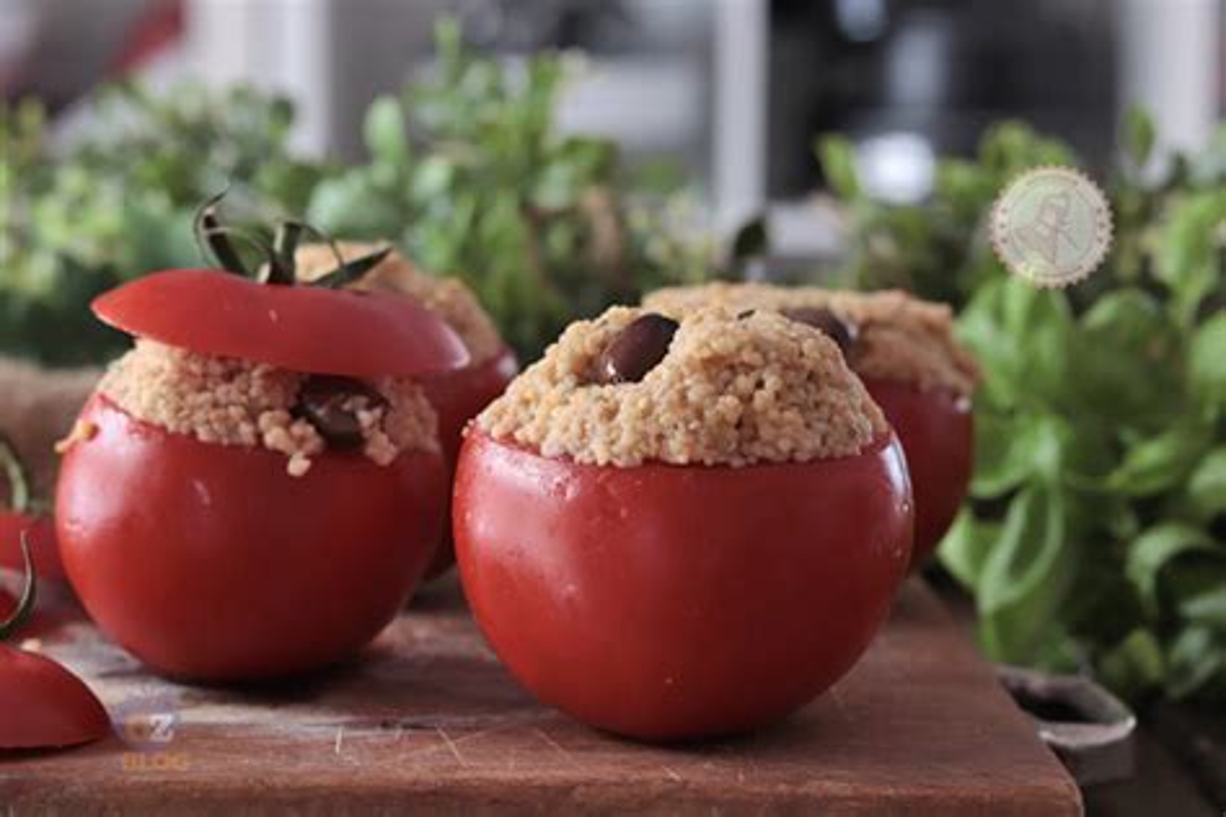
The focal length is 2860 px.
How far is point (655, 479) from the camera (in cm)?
49.1
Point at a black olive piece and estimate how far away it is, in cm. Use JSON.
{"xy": [334, 407], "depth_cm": 53.5}
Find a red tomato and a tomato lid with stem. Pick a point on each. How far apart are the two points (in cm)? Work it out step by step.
Red tomato: at (678, 580), depth ~ 49.1 cm
Tomato lid with stem: at (283, 311), depth ~ 52.6 cm
Gap in the image plane ~ 8.6 cm
Depth gap = 52.6 - 49.1 = 3.5 cm
Distance = sqrt(gap in the image plane**2 + depth gap**2) = sqrt(8.6**2 + 3.5**2) = 9.3 cm
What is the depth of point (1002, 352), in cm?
66.3
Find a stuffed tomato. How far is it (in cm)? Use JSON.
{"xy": [254, 469], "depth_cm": 52.8}
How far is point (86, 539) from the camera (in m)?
0.538
